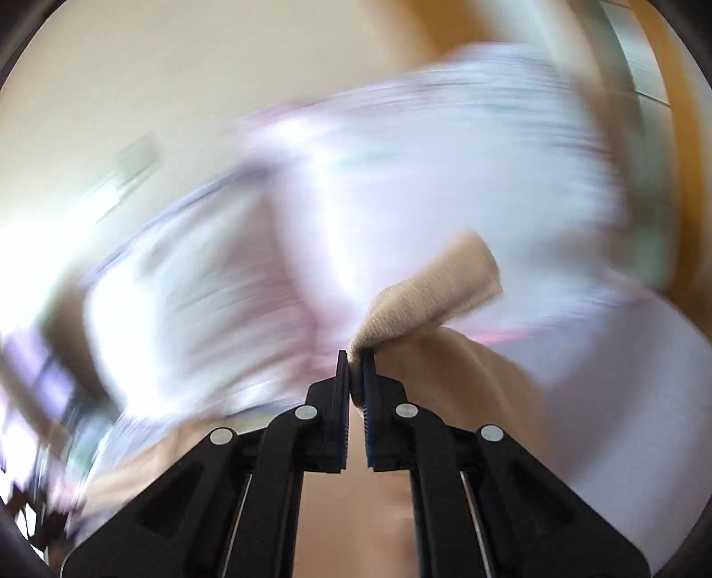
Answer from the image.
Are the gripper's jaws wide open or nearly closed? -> The gripper's jaws are nearly closed.
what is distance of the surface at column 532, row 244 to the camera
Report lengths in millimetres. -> 216 mm.
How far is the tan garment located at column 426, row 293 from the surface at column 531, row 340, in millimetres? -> 266 mm.
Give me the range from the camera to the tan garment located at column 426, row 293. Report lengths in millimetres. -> 119 mm.
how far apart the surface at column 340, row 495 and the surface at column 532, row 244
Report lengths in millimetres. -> 305 mm.
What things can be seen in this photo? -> The photo shows a black gripper, a tan piece of fabric, pale pillows, a light-coloured bed-like surface and a wall.
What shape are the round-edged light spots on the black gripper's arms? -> They are circular.
